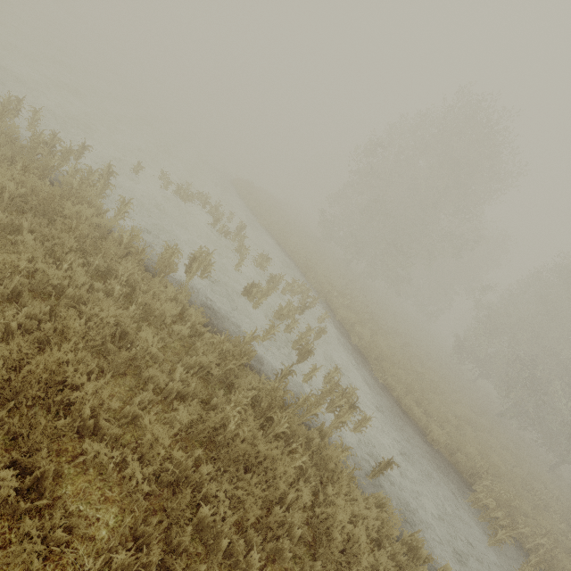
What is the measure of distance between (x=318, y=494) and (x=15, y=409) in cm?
464

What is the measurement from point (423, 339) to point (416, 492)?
81.9 feet

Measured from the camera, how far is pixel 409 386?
13289mm

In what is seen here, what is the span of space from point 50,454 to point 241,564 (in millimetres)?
2454

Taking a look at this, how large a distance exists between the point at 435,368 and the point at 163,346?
20.2m

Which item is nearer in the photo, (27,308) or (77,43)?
(27,308)

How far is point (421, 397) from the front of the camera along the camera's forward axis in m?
12.2

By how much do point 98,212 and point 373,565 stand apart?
8770mm

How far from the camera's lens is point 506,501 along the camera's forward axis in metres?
9.73

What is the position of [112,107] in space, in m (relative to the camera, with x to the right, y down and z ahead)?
(-11.40, -11.76, 18.86)

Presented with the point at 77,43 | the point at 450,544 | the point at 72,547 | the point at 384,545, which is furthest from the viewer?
the point at 77,43

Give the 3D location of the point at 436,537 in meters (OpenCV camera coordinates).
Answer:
(3.50, 5.83, 6.60)

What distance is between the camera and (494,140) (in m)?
21.2

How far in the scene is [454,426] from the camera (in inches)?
513

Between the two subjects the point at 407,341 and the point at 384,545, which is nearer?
the point at 384,545

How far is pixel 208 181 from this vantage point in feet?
66.5

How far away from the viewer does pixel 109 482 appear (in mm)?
3195

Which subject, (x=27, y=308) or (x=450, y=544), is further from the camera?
(x=450, y=544)

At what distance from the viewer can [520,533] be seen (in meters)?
8.73

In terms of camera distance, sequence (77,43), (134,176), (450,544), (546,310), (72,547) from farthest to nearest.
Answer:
(77,43)
(546,310)
(134,176)
(450,544)
(72,547)

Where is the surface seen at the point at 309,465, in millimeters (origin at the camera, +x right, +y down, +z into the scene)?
(426, 3237, 5141)

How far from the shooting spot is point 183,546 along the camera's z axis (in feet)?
10.0
